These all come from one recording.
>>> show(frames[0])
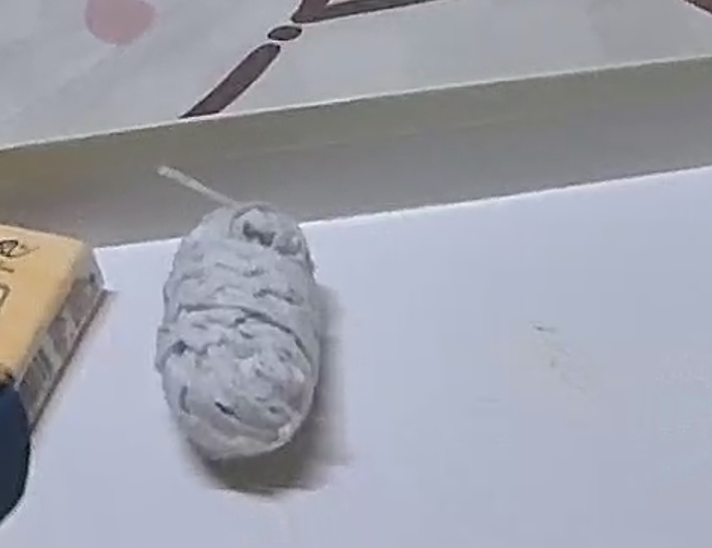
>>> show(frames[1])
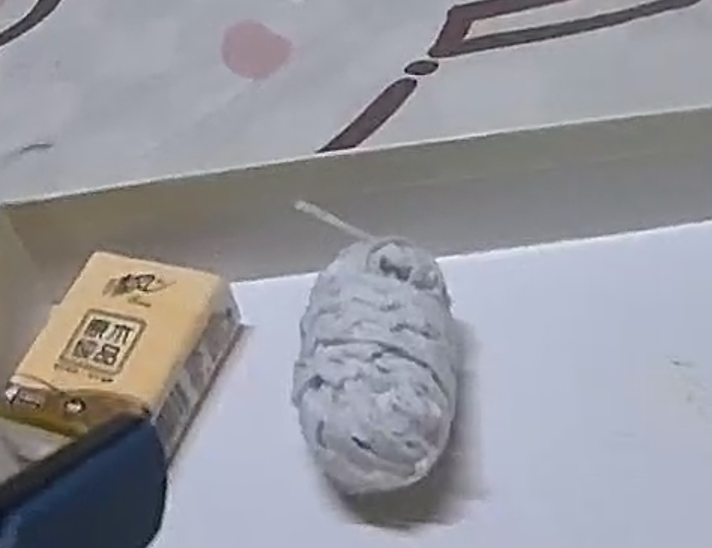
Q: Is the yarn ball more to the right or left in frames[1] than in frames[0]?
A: right
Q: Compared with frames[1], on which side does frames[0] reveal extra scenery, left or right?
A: right
